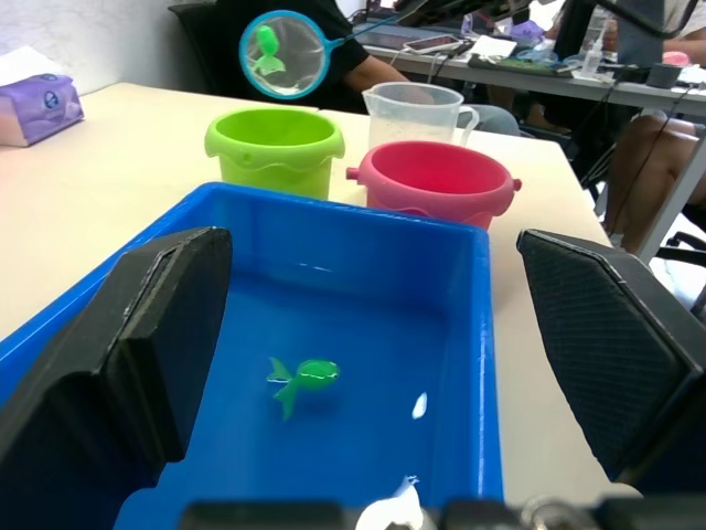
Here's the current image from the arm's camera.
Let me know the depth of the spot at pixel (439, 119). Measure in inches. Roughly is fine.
16
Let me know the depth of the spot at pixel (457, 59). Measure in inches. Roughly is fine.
46
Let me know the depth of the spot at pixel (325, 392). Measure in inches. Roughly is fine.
9
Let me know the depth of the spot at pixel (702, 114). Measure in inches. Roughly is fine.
40
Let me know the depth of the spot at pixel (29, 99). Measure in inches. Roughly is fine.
21
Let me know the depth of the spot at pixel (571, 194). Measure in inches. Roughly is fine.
20
